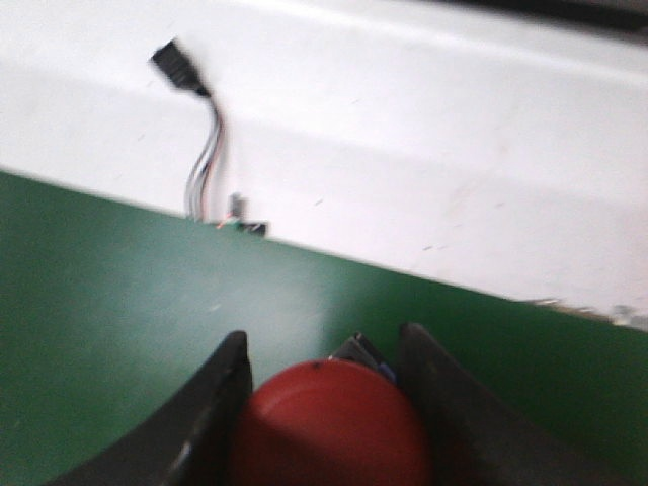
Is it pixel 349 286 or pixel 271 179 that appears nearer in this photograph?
pixel 349 286

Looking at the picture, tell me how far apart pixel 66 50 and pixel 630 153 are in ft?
1.165

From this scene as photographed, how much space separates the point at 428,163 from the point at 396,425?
0.223 metres

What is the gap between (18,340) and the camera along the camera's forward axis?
0.238 m

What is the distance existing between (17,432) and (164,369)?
75 mm

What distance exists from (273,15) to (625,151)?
0.228m

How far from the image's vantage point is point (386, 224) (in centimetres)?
28.7

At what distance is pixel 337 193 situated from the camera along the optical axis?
0.963 feet

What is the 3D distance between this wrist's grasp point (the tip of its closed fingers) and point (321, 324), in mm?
106

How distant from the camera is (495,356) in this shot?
0.695 feet

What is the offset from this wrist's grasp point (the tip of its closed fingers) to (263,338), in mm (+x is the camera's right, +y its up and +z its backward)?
(-30, -16, -107)

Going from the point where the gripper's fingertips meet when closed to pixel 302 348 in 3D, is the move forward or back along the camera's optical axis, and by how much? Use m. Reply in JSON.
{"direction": "forward", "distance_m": 0.105}

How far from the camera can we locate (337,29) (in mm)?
317

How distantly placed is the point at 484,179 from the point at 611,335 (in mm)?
112

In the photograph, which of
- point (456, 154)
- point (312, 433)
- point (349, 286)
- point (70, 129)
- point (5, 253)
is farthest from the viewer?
point (70, 129)

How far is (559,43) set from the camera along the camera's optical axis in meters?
0.303

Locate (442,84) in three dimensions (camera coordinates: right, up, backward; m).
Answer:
(0.071, 0.090, -0.304)

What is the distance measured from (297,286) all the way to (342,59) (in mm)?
161

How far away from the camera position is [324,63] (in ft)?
1.028

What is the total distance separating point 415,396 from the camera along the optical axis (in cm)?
9.8

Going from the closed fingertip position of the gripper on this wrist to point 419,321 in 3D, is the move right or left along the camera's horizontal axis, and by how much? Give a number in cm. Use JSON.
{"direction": "right", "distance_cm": 4.0}

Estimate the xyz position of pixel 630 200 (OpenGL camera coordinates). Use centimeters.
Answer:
(16.9, 1.8, -27.9)

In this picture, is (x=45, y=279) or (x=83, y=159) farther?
(x=83, y=159)

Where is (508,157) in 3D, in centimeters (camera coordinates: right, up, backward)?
(10.6, 4.4, -29.1)

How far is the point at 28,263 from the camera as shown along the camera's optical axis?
24.4cm

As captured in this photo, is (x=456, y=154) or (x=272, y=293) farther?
(x=456, y=154)

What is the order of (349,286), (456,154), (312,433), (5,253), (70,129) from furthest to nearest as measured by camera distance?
(70,129) → (456,154) → (5,253) → (349,286) → (312,433)
